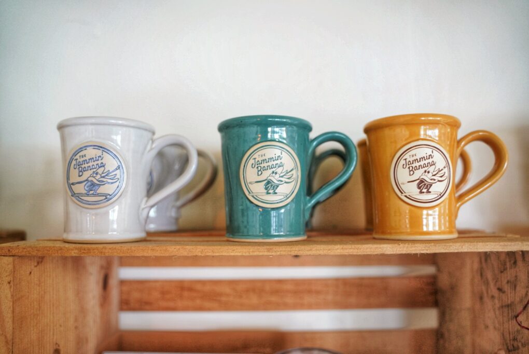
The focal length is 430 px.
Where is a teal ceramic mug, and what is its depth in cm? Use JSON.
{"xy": [273, 175], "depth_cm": 37.5}
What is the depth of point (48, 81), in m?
0.535
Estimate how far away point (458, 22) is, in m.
0.534
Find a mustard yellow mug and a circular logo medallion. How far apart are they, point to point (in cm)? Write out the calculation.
Mustard yellow mug: at (422, 174), depth ≈ 38.0 cm
Circular logo medallion: at (421, 173), depth ≈ 38.0 cm
Offset in the image plane ≈ 0.1 cm
Depth offset = 38.0 - 38.0 = 0.0 cm
Straight-line distance = sqrt(offset in the image plane^2 + depth offset^2) = sqrt(0.1^2 + 0.0^2) = 0.1 cm
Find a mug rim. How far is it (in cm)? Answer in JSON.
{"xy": [413, 120], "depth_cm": 38.4}
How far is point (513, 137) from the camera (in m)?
0.521
